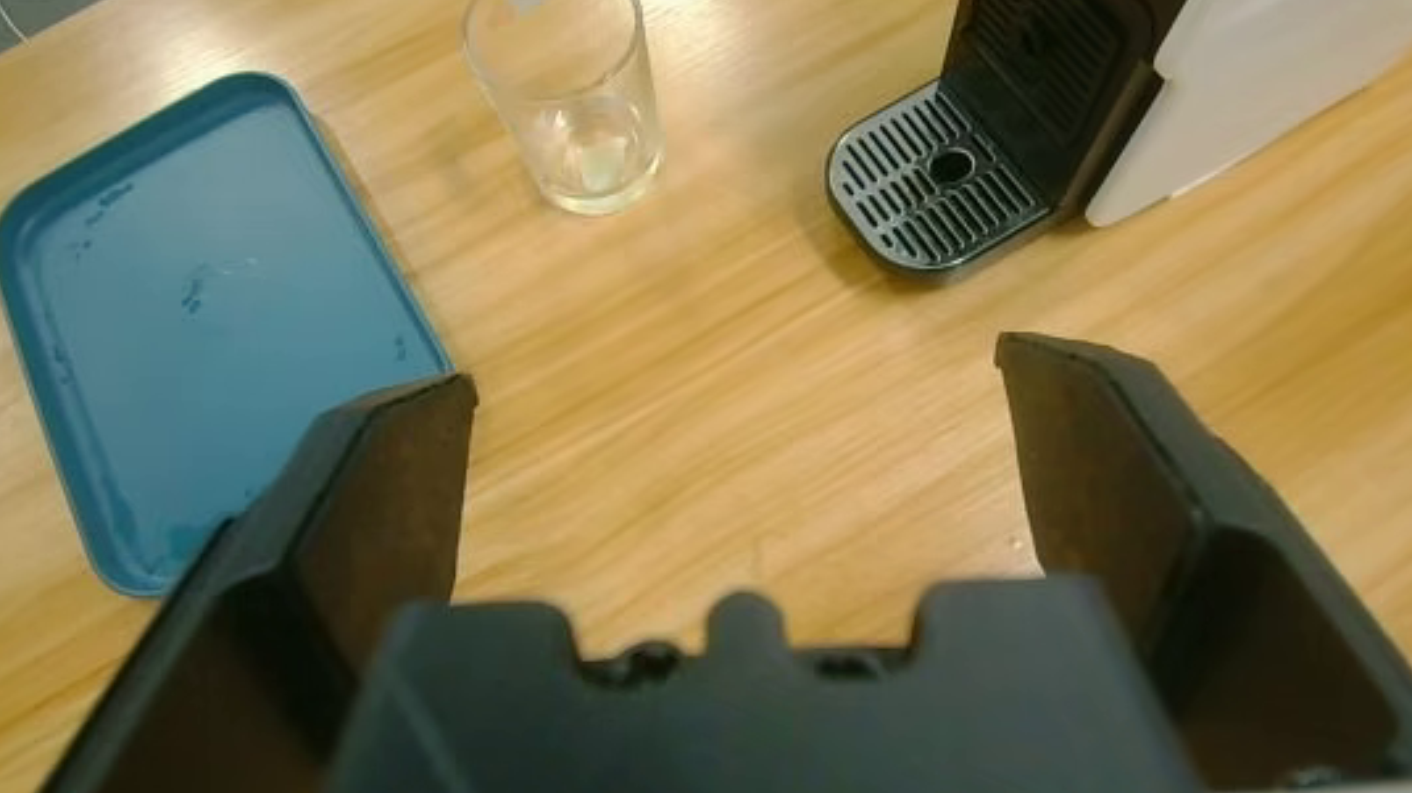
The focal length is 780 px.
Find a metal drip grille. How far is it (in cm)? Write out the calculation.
Pixel: (915, 180)
Opposite edges: (865, 123), (981, 252)
Size in pixels = √((981 − 865)² + (252 − 123)²) = 173 px
Actual size ≈ 7.9 cm
Distance = focal length × actual size ÷ size in pixels = 780 × 7.9 ÷ 173 = 35.6 cm
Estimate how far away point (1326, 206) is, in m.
0.35
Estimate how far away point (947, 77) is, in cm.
34.3
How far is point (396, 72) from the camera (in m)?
0.41
